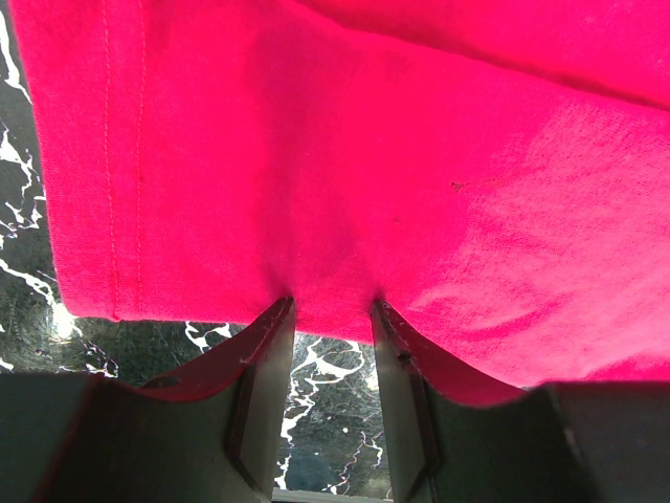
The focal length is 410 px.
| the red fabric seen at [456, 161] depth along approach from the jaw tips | 1.7 centimetres |
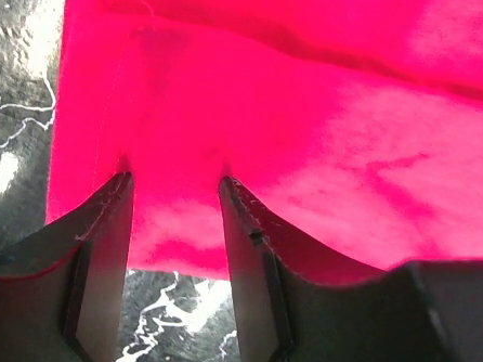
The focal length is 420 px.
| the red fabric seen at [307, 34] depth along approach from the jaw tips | 2.0 centimetres |
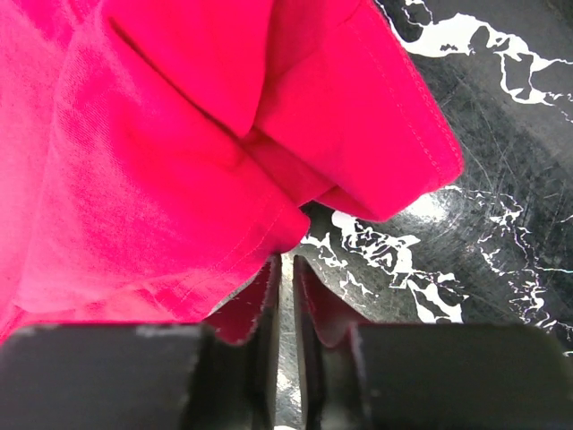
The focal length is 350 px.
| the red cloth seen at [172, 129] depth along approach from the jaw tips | 1.6 centimetres |
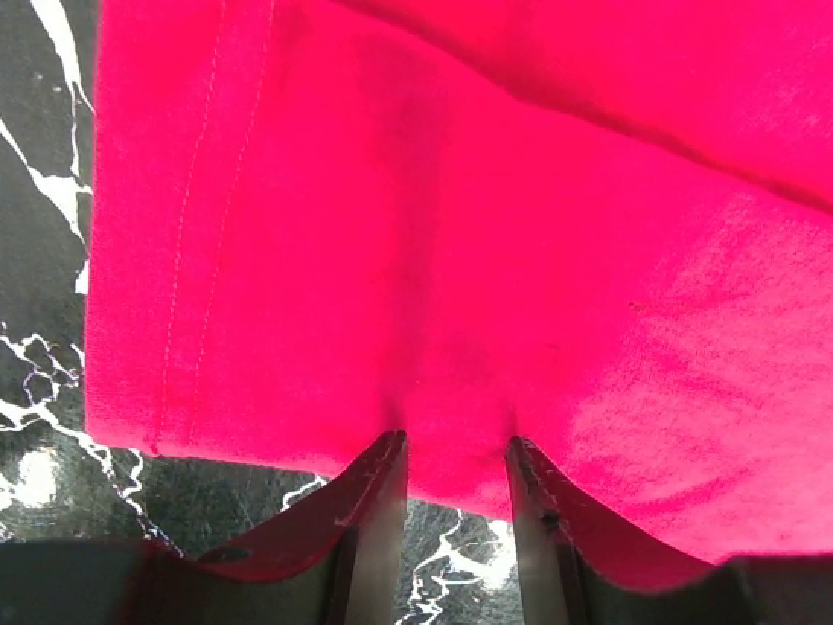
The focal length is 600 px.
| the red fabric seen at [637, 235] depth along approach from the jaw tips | 1.8 centimetres |
